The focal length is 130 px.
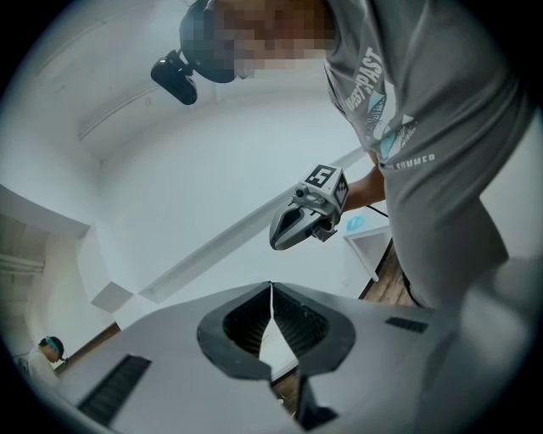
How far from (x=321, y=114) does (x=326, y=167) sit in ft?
6.564

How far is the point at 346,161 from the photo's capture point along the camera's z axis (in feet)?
5.323

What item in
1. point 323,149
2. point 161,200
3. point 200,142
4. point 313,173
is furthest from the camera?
point 323,149

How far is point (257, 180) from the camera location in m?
1.021

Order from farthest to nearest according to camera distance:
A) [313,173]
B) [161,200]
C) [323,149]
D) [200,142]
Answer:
[323,149] > [200,142] > [161,200] > [313,173]

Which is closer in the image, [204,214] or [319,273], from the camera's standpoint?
[204,214]

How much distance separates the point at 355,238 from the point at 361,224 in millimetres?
162

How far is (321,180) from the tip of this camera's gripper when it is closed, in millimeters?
192

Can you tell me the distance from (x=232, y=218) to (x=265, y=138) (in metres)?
0.836

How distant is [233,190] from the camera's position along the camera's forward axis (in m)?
0.954

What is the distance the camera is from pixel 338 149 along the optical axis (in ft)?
4.580

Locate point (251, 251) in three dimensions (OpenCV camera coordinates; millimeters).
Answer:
(-169, 277, 1038)

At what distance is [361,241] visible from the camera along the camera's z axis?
1.216 m

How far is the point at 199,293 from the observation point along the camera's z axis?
86.1cm

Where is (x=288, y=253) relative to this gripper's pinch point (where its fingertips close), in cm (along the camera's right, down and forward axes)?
(13.2, 25.0, 97.4)

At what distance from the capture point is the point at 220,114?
1078 mm

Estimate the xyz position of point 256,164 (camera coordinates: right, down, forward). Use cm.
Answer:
(-13.1, -45.9, 104.6)

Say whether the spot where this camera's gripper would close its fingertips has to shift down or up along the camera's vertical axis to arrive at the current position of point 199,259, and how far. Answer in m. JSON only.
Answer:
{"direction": "down", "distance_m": 0.283}

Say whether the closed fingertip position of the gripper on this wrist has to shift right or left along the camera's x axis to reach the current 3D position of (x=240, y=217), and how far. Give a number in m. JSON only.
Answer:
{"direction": "left", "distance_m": 0.240}

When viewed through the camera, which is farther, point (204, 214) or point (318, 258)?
point (318, 258)

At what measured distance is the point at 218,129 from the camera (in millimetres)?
1028

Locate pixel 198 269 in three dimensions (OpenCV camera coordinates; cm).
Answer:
(-58.4, 41.6, 90.5)

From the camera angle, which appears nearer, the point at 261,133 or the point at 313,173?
the point at 313,173

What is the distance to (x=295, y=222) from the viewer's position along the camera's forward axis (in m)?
0.231

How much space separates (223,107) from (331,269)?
2056mm

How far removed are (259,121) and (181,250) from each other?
1.398 meters

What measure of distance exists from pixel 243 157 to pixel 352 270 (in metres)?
1.528
